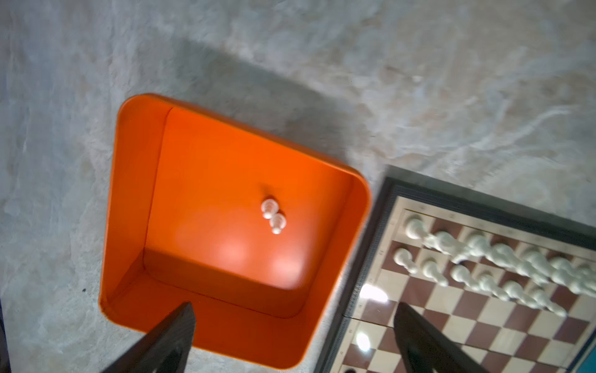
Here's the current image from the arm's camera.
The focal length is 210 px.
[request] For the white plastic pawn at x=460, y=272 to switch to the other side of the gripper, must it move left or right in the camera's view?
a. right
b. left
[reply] b.
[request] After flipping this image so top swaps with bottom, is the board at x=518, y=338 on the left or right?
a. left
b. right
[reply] b.
